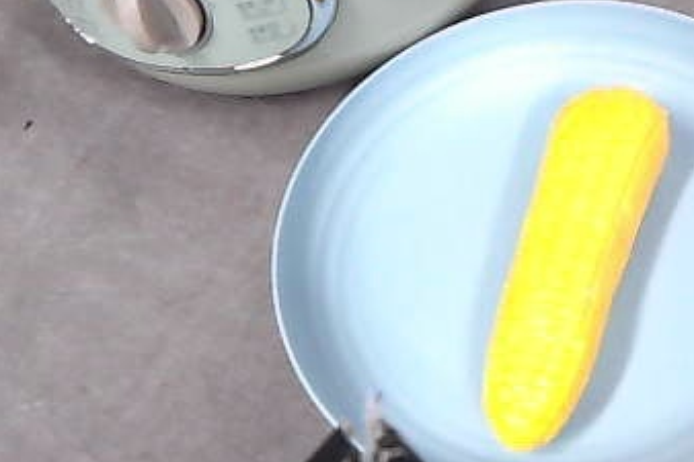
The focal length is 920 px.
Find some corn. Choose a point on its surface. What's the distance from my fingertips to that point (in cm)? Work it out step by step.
Where the fingertips would meet: pixel (364, 446), depth ≈ 13.4 cm
Corn: pixel (606, 146), depth ≈ 31.2 cm
Ahead = object depth - fingertip depth = 31.2 - 13.4 = 17.8 cm
Right of the fingertips ≈ 8.1 cm
Down from the fingertips ≈ -6.7 cm
Total distance = sqrt(ahead^2 + right^2 + down^2) = sqrt(17.8^2 + 8.1^2 + (-6.7)^2) = 20.7 cm
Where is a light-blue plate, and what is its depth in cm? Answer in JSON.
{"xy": [411, 187], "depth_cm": 36.8}
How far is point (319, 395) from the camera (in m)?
0.32
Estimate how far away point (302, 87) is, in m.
0.39
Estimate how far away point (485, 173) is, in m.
0.36
